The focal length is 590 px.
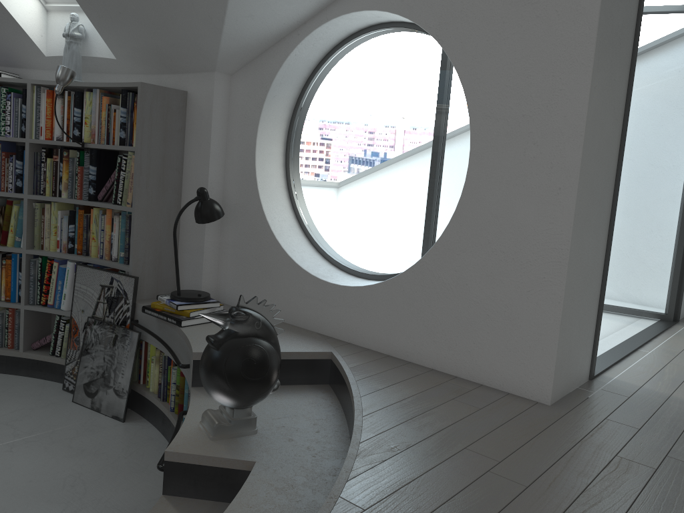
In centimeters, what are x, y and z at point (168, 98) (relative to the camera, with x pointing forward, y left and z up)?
(377, 110, 89)

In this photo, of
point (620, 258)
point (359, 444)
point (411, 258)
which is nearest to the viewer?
point (359, 444)

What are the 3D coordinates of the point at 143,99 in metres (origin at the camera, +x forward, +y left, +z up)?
(3.63, 1.22, 0.86)

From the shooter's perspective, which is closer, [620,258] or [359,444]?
[359,444]

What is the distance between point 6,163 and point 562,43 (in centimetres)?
364

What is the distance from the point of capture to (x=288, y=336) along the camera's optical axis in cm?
325

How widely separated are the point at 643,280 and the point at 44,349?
24.8 meters

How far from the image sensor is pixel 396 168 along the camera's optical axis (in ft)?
76.2

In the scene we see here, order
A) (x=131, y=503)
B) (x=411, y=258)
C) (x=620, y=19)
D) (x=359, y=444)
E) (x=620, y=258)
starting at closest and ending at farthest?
1. (x=359, y=444)
2. (x=620, y=19)
3. (x=131, y=503)
4. (x=411, y=258)
5. (x=620, y=258)

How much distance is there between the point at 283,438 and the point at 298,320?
1.13 m

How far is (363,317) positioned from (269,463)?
113cm

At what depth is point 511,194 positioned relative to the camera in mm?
2615

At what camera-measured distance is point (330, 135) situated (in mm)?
33179

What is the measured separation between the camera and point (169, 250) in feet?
12.9

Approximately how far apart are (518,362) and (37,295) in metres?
3.30

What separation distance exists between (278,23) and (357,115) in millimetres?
30430

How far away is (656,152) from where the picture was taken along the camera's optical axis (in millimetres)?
24065

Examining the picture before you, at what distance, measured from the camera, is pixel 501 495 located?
5.75 feet

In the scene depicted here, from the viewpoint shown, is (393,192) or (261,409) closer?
(261,409)

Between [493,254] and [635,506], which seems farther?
[493,254]

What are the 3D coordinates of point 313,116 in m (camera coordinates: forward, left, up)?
(32.96, 1.58, 6.80)

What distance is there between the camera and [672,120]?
2373cm

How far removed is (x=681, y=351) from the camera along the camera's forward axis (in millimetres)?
3678
